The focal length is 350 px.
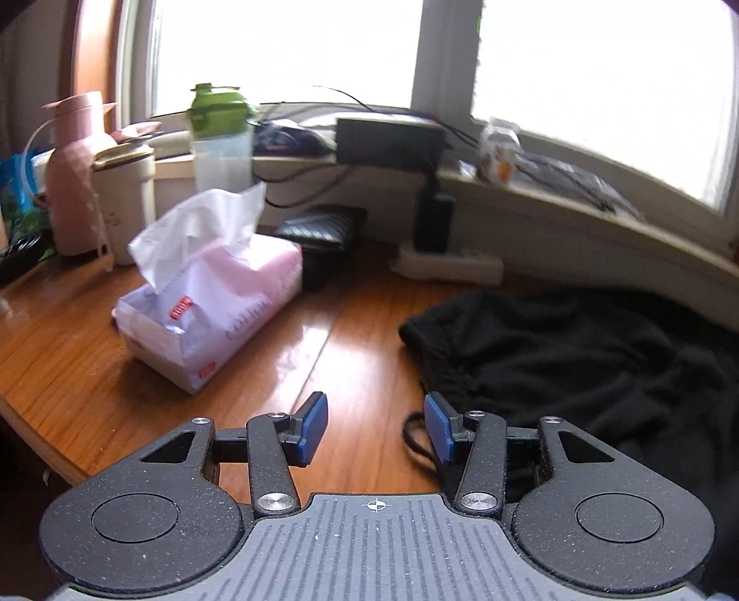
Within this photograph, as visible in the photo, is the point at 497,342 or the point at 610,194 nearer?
the point at 497,342

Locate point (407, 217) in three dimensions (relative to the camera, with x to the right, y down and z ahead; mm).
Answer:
(38, -123, 434)

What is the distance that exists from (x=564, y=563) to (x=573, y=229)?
46.8 centimetres

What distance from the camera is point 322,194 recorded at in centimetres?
42.8

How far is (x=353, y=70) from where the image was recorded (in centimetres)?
49.4

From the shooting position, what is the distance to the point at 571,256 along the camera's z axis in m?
0.43

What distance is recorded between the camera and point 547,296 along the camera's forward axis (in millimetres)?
376

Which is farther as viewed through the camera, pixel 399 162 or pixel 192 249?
pixel 399 162

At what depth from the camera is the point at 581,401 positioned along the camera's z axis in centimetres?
23.8

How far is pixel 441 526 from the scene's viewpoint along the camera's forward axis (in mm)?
51

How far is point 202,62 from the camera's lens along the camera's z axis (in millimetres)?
525

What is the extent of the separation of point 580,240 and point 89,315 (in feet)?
2.03

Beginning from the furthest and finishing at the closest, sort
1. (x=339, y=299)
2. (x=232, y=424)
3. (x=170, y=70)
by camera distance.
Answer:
(x=170, y=70)
(x=339, y=299)
(x=232, y=424)

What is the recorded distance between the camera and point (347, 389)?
0.816ft

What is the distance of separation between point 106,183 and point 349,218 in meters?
0.31

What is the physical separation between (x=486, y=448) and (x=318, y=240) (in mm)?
293

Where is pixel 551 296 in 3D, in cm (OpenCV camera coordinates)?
(20.7, -2.0, 37.7)

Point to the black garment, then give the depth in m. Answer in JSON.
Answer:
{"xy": [578, 361], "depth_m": 0.276}
